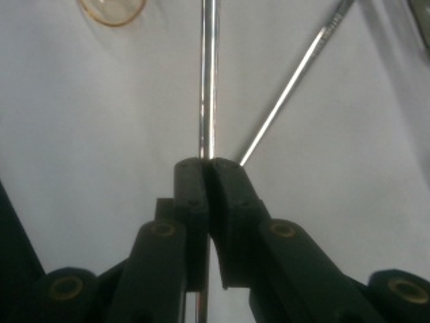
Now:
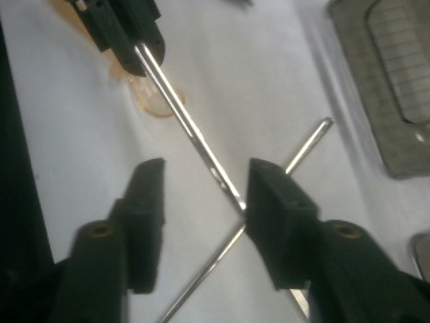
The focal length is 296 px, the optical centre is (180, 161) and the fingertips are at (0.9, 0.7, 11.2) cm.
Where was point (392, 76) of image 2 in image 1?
out of view
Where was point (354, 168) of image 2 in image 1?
[384, 60]
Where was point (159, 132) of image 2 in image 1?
[121, 48]
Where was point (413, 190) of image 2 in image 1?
out of view
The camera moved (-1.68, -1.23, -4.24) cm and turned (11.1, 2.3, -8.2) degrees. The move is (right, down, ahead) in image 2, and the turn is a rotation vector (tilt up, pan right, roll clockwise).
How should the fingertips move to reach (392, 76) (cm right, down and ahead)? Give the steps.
Match in image 1: out of view, so can't triangulate
Depth by eye ≈ 19.1 cm
Right of the camera ≈ 13.9 cm
Down from the camera ≈ -5.5 cm
From the fingertips = (right, down, depth) − fingertips = (13.9, -5.5, 19.1) − (0.9, 0.7, 11.2) = (13.0, -6.2, 7.9) cm
Would closing now pinch that exact spot? no
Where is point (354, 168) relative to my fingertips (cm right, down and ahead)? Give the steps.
Match in image 1: (384, 60)
Lens distortion: small
Without the rotation = (384, 60) rotated by (-11.1, -2.3, 8.2) degrees = (368, 149)
Disparity in y = 149 − 168 = -19 px
Pixels from centre = 149 − 161 = -12 px
Depth = (focal length × move down − pixels from centre × move ahead) / disparity = (296 × (-1.23) − (-12) × (-4.24)) / (-19) = (-364.08 − 50.88) / (-19) = -414.96 / (-19) = 21.8 cm
Right of the camera ≈ 13.0 cm
Down from the camera ≈ 0.5 cm
From the fingertips = (right, down, depth) − fingertips = (13.0, 0.5, 21.8) − (0.9, 0.7, 11.2) = (12.1, -0.2, 10.6) cm
Would closing now pinch that exact spot? no
